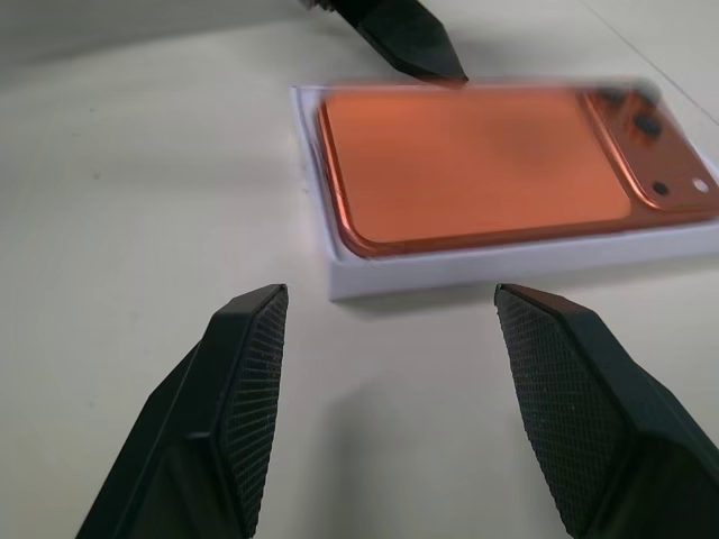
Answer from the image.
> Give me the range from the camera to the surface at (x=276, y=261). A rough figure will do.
16 cm
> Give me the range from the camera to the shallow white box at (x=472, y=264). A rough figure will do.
15 cm
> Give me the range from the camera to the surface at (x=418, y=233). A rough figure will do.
15 cm
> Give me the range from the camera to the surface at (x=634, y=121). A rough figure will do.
20 cm
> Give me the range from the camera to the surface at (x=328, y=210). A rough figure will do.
15 cm
